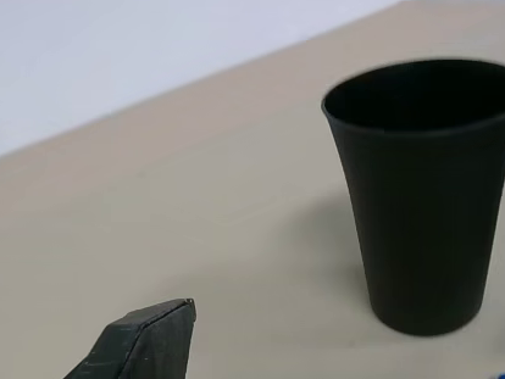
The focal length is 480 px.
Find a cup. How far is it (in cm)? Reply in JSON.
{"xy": [427, 193], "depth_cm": 17.5}
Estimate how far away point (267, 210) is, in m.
0.329
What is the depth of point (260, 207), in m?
0.332
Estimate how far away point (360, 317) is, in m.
0.241
